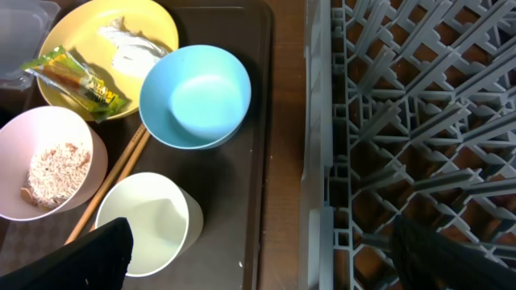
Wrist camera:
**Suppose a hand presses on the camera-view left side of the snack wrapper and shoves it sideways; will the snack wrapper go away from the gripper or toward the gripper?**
toward the gripper

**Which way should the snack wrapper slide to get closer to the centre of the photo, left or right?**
right

